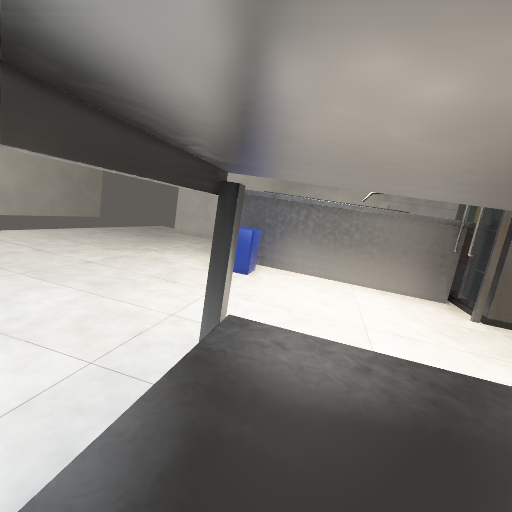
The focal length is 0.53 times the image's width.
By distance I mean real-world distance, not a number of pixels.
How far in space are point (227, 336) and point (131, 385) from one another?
1.581 feet

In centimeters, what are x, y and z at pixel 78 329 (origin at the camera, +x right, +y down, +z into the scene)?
(-86.1, 35.7, 136.0)

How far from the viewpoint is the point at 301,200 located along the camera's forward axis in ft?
11.082

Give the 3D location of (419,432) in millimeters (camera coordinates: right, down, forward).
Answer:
(327, 354, 561)

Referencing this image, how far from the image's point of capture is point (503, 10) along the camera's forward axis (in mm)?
140

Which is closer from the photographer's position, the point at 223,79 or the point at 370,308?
the point at 223,79

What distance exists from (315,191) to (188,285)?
10.642 feet

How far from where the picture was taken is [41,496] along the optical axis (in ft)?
1.125

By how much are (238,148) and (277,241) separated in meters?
3.001

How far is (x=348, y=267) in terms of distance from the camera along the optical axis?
3383mm

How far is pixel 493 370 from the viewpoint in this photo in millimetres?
1650

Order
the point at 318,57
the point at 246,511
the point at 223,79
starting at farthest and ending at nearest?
the point at 246,511 → the point at 223,79 → the point at 318,57

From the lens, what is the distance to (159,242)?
4149 mm

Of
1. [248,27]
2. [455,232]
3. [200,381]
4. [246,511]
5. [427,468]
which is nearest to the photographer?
[248,27]

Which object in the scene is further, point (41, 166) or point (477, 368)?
point (41, 166)

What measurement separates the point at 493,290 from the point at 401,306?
80.4 centimetres

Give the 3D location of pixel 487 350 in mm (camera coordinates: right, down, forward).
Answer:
(1613, 659, 1953)

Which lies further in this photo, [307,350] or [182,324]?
[182,324]

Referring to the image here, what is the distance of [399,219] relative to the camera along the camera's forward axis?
3181 mm

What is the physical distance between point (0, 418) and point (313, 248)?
3.072 meters

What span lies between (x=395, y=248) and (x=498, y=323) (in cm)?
114.5

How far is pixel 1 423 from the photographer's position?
79.3 cm

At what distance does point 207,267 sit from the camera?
120.74 inches
